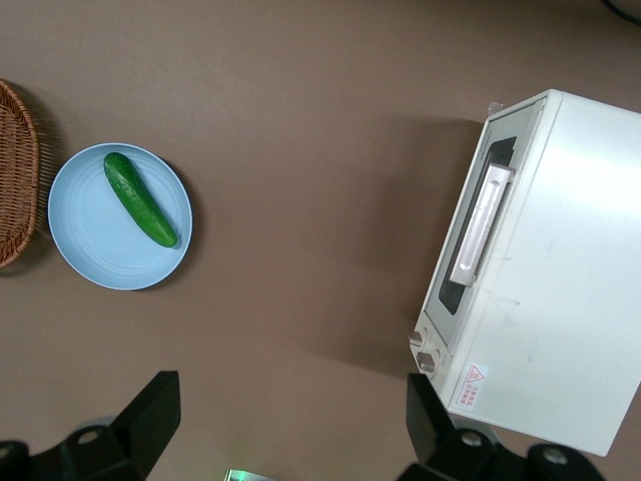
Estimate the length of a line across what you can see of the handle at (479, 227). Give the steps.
Real span ≈ 13.2 cm
Edges: (459, 283), (502, 165)
Apparent span = √((502 − 459)² + (283 − 165)²) = 126 px
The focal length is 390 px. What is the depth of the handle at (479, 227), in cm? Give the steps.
Depth = focal length × real span / apparent span = 390 × 13.2 / 126 = 40.9 cm
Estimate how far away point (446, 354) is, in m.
0.439
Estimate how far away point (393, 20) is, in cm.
56.1
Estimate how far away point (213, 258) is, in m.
0.624
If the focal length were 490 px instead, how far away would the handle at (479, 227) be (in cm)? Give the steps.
Depth = focal length × real span / apparent span = 490 × 13.2 / 126 = 51.3 cm
